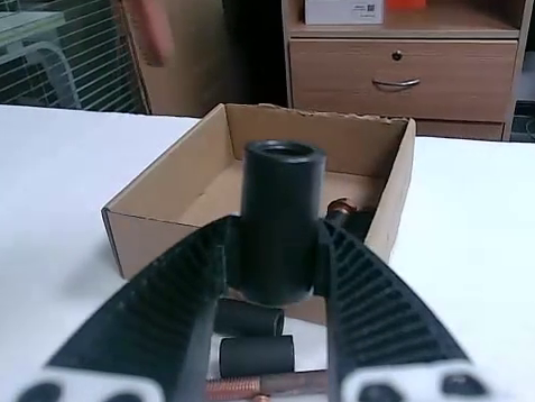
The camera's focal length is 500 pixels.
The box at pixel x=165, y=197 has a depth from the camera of 34 cm.
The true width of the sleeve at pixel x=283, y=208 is 2 cm.
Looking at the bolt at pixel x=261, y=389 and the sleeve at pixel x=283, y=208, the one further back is the bolt.
